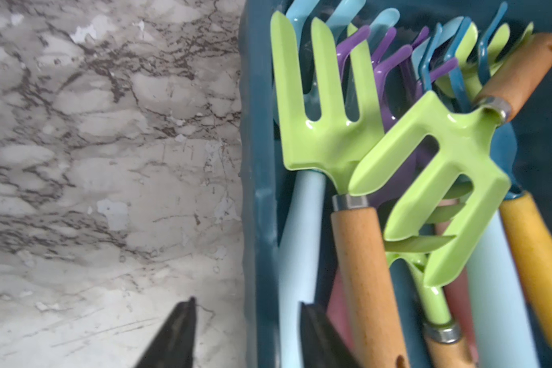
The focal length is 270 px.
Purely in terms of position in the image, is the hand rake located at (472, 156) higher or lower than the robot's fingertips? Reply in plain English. The hand rake located at (472, 156) is higher in the image.
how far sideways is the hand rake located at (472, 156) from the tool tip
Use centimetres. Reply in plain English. The left/right gap between the gripper fingers and the hand rake located at (472, 156) measures 11.5 centimetres to the right.
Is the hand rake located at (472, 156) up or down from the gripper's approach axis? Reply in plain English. In the gripper frame, pointing straight at the hand rake located at (472, 156) requires the gripper to move up.
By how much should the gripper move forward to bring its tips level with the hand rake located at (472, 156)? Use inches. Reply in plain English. Moving straight along its axis, the tool tip reaches the level of the hand rake located at (472, 156) after 2.4 inches.
